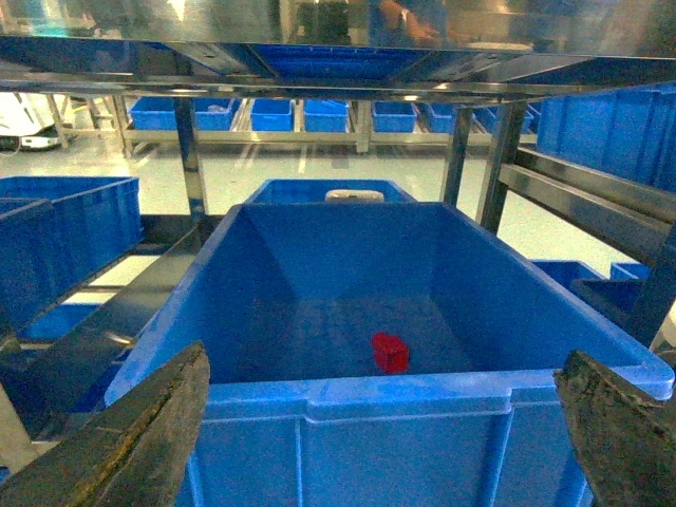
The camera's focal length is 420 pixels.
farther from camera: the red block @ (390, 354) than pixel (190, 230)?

no

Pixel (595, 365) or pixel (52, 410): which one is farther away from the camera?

Depth comparison of pixel (595, 365) and pixel (52, 410): the farther is pixel (52, 410).

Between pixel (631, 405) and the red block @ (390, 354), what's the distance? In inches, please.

Taking depth into account, pixel (631, 405) and the red block @ (390, 354) are 18.3 inches apart.

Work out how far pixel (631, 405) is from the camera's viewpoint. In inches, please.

Pixel (631, 405) sits 3.1 inches from the camera.

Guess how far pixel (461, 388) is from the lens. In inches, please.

In camera coordinates, pixel (461, 388) has a depth of 9.8 inches.

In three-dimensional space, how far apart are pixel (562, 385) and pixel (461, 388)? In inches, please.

A string stretched from pixel (562, 385) to pixel (461, 388) would measure 6.2 inches.

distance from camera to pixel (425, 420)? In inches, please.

From the viewpoint of this photo, pixel (425, 420) is 10.0 inches away.

